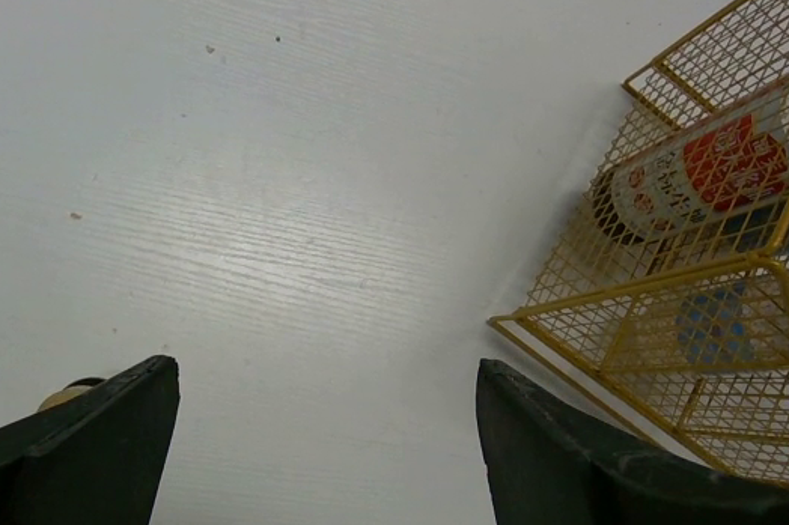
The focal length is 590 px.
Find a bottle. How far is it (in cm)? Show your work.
Pixel: (737, 161)
Opposite edges: (707, 119), (753, 207)
Size in the image = √((753 - 707)² + (207 - 119)²) = 99 px
Real size ≈ 5.8 cm
Depth = focal length · real size / size in the image = 590 · 5.8 / 99 = 34.6 cm
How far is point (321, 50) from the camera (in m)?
0.44
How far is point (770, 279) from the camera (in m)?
0.24
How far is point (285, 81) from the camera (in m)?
0.43
